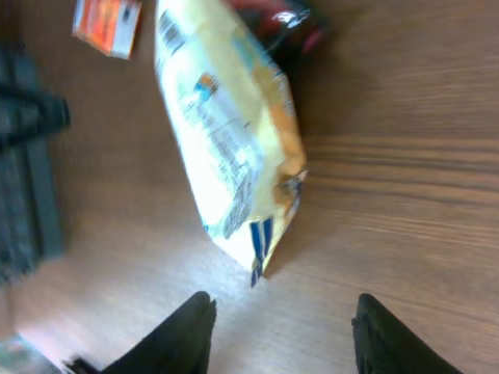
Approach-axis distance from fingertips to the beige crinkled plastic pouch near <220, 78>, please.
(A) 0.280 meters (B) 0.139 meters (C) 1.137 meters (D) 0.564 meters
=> (B)
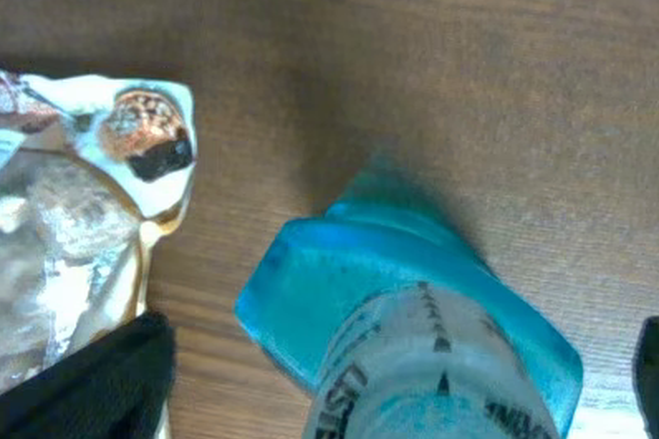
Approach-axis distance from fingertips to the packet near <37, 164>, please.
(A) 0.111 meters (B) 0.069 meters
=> (A)
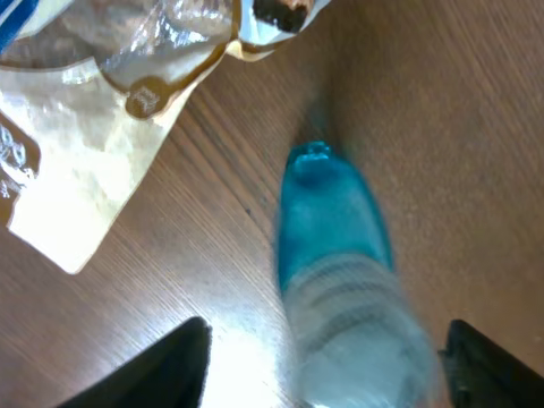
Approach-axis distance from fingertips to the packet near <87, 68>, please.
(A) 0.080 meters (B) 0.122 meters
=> (B)
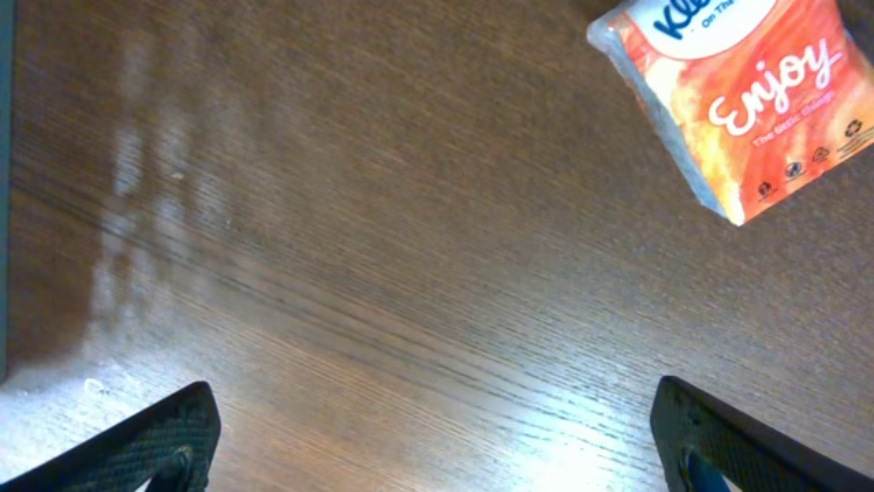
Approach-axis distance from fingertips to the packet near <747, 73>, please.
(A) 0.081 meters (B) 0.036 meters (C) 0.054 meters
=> (C)
